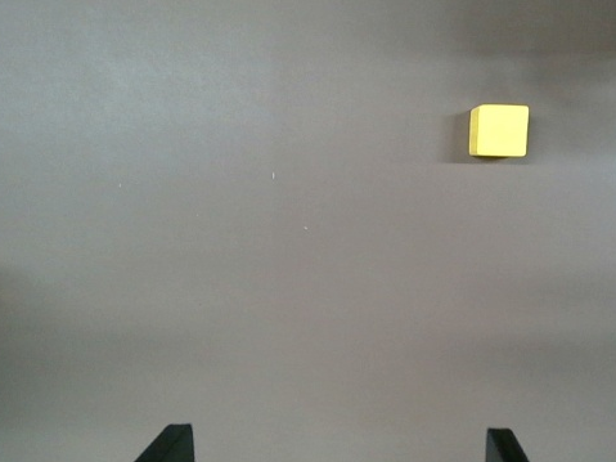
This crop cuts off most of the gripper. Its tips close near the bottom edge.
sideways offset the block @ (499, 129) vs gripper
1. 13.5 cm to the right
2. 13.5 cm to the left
1. 13.5 cm to the right
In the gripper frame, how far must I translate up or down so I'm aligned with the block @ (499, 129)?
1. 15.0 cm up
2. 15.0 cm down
1. 15.0 cm up
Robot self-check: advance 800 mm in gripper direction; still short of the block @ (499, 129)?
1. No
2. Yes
1. No
